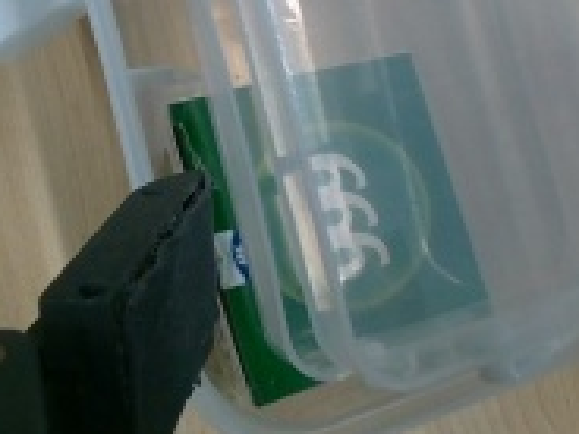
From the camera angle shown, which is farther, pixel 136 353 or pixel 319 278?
pixel 319 278

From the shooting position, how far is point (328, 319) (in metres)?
0.17

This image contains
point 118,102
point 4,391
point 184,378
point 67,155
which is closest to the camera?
point 4,391

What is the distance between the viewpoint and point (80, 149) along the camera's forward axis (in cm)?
25.3

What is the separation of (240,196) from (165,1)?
0.402 ft

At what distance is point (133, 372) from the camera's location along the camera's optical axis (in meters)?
0.07

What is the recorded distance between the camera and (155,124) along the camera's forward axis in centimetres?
17.1

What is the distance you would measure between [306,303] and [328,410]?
2.7 centimetres

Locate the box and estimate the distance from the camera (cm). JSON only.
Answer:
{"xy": [325, 422], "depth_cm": 17.0}

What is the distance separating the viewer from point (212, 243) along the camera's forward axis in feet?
0.33

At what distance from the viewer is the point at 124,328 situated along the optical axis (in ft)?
0.23

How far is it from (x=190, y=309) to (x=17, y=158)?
179mm

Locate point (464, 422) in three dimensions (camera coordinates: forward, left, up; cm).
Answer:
(27.6, -7.1, -8.3)

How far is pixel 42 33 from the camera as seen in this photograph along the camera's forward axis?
0.19m

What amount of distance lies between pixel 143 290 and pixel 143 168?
0.09m

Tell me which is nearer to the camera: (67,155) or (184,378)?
(184,378)

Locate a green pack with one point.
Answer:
(357,221)

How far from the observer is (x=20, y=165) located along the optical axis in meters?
0.25

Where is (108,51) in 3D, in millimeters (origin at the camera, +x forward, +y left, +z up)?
(157, 41, 38)
